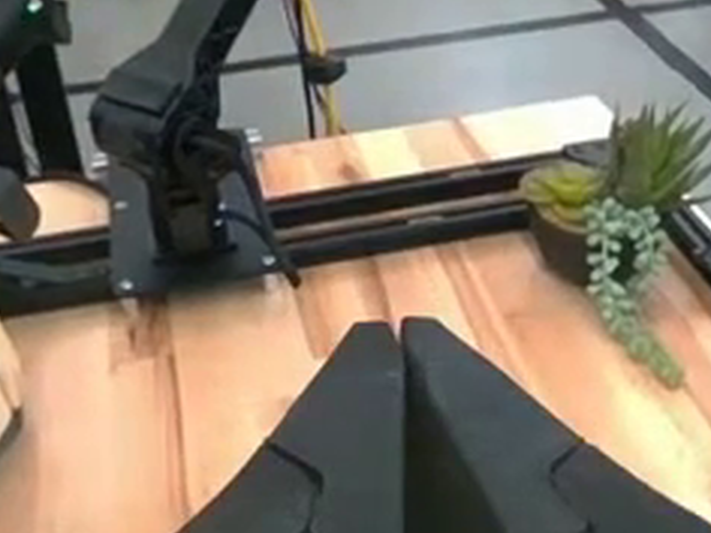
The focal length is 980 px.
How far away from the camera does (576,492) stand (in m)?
0.069

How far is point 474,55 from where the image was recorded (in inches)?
116.96

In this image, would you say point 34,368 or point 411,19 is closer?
point 34,368

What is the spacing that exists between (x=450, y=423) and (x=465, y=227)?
0.709 meters

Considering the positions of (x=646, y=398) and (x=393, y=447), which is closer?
(x=393, y=447)

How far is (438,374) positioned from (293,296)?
649mm

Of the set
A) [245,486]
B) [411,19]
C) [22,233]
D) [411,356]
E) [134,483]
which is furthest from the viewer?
[411,19]

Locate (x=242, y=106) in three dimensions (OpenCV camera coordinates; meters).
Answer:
(-0.327, -0.459, 2.770)

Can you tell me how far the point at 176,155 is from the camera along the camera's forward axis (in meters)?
0.681

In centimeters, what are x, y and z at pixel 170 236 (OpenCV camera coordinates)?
(-14.1, -2.3, 73.3)

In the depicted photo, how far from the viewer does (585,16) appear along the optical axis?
10.270 ft

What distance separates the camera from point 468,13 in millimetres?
3205

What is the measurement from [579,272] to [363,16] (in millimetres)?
2659

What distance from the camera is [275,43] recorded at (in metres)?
3.071

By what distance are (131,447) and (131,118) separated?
222 mm

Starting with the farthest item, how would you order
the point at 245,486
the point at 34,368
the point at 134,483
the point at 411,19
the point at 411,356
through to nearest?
the point at 411,19
the point at 34,368
the point at 134,483
the point at 411,356
the point at 245,486

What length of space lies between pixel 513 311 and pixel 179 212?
25.5cm

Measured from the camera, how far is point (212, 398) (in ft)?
2.164

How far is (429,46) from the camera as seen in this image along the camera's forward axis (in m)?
3.025

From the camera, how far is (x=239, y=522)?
6.3 cm

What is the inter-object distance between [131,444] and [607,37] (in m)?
2.674

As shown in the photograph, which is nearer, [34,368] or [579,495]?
[579,495]

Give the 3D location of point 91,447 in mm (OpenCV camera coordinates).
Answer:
(-170, 116, 630)
